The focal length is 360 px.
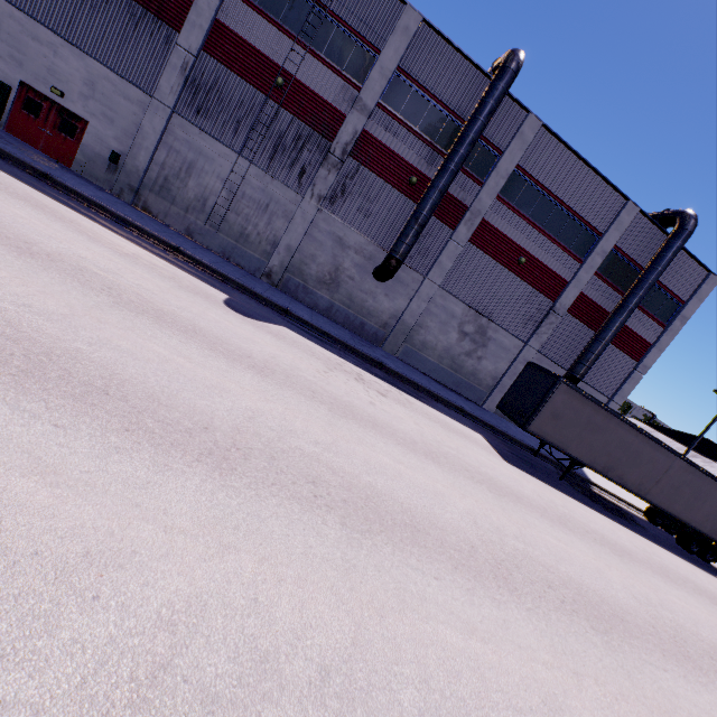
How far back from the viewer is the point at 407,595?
14.3 ft

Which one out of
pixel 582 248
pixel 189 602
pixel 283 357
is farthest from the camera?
pixel 582 248

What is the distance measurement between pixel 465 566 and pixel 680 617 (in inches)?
317

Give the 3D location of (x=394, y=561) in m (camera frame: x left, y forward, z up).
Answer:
(-0.49, 4.81, -2.73)

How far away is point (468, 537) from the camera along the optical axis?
21.8ft

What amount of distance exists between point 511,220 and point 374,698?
2244 centimetres

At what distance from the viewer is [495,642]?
4.49 metres

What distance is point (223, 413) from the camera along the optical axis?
575 cm

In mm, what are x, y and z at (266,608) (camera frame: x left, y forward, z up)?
(830, 3221, -2249)

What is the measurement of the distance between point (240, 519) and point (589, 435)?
676 inches

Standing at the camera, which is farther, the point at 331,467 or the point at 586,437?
the point at 586,437

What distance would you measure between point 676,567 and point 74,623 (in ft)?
64.2

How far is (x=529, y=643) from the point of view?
484 cm

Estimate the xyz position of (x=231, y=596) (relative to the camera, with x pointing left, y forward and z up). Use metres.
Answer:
(1.12, 3.14, -2.09)

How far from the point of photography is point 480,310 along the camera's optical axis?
21953 millimetres

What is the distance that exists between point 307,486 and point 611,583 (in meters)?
8.35

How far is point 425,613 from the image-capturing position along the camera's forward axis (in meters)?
4.27

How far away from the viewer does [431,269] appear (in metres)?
20.7

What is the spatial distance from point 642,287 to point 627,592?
1858cm

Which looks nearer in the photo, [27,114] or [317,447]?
[317,447]

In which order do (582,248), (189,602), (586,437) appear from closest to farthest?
(189,602) → (586,437) → (582,248)

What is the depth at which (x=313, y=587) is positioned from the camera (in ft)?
12.2
